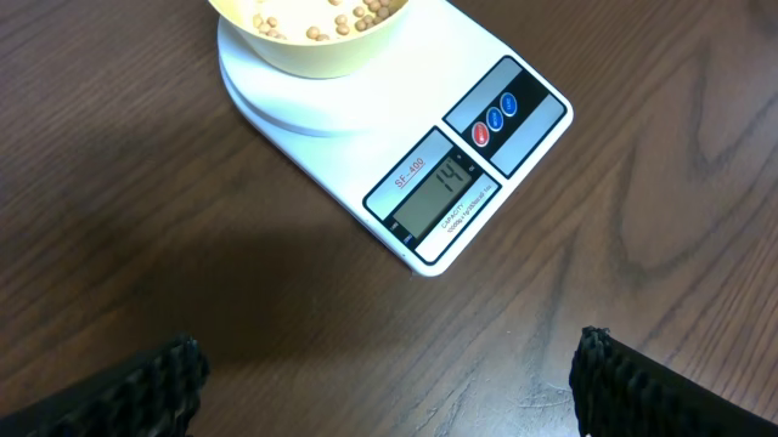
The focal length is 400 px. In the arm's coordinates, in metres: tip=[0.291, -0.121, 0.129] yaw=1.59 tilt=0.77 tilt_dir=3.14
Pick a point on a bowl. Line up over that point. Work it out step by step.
Bowl: pixel (314, 60)
Spot straight below the gripper: (383, 351)
Error right in the image ≈ -0.039 m
Error up in the image ≈ 0.148 m
Image right, in the arm's axes = (cos(yaw), sin(yaw)) = (cos(1.59), sin(1.59)) = (-0.019, 1.000)
Image up, in the arm's axes = (-sin(yaw), cos(yaw)) = (-1.000, -0.019)
Move = error right * image right + error up * image up = -0.039 * (-0.019, 1.000) + 0.148 * (-1.000, -0.019) = (-0.147, -0.042) m
Target = tip + move = (0.291, -0.121) + (-0.147, -0.042) = (0.144, -0.163) m
Distance to move = sqrt((-0.147)^2 + (-0.042)^2) = 0.153 m
Already lined up (within 0.02 m)? 0.153 >= 0.02, so no
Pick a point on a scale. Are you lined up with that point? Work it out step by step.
Scale: pixel (419, 135)
Spot straight below the gripper: (383, 351)
Error right in the image ≈ 0.020 m
Error up in the image ≈ 0.125 m
Image right, in the arm's axes = (cos(yaw), sin(yaw)) = (cos(1.59), sin(1.59)) = (-0.019, 1.000)
Image up, in the arm's axes = (-sin(yaw), cos(yaw)) = (-1.000, -0.019)
Move = error right * image right + error up * image up = 0.020 * (-0.019, 1.000) + 0.125 * (-1.000, -0.019) = (-0.125, 0.018) m
Target = tip + move = (0.291, -0.121) + (-0.125, 0.018) = (0.166, -0.103) m
Distance to move = sqrt((-0.125)^2 + 0.018^2) = 0.126 m
Lined up (within 0.02 m)? 0.126 >= 0.02, so no
